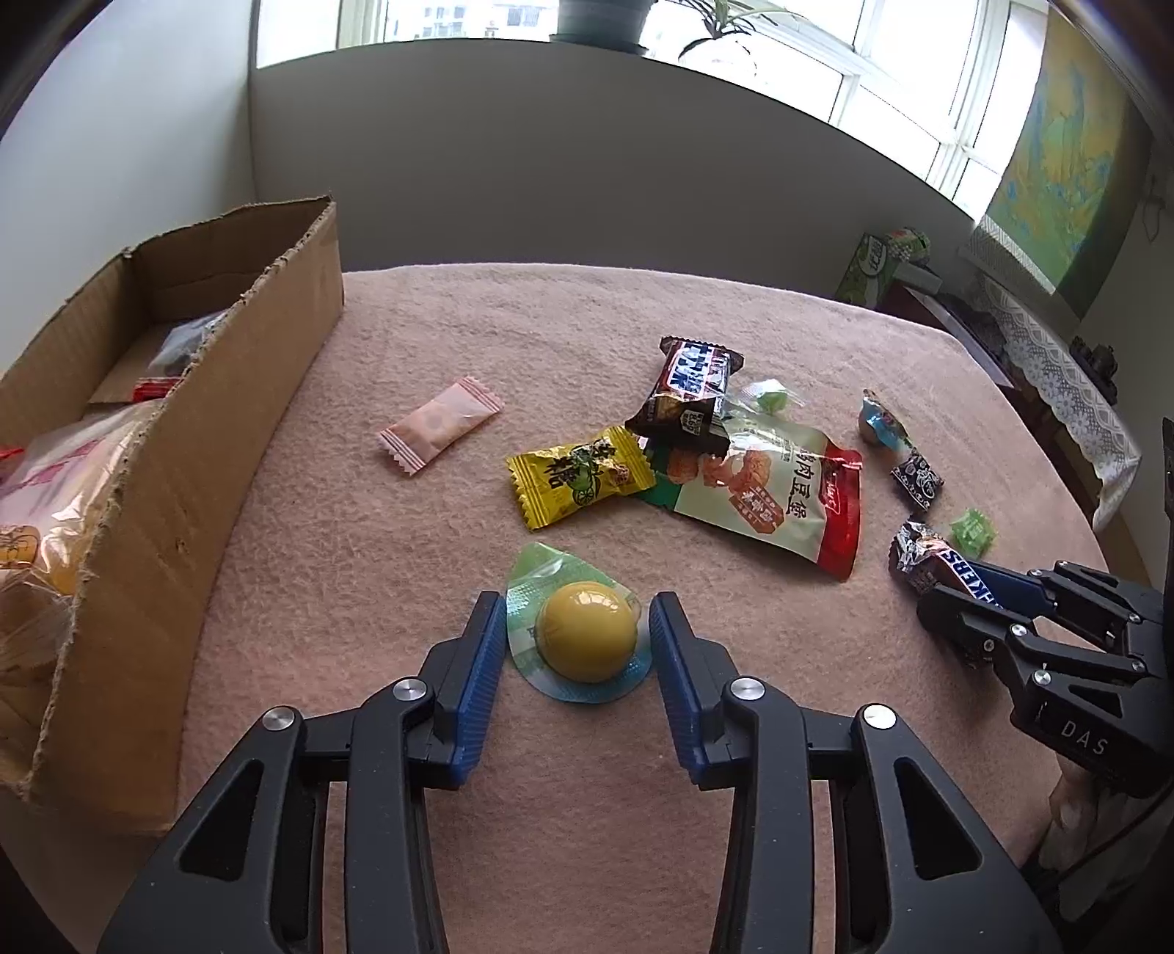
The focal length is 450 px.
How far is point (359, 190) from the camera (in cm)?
48.4
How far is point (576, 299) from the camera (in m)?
0.23
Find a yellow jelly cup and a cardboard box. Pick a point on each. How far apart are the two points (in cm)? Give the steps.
Yellow jelly cup: at (584, 631), depth ≈ 10.8 cm
Cardboard box: at (221, 411), depth ≈ 10.0 cm
Gap in the image plane ≈ 12.1 cm
Depth gap = 10.8 − 10.0 = 0.8 cm
Straight-line distance = √(gap in the image plane² + depth gap²) = √(12.1² + 0.8²) = 12.1 cm
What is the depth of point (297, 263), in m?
0.13
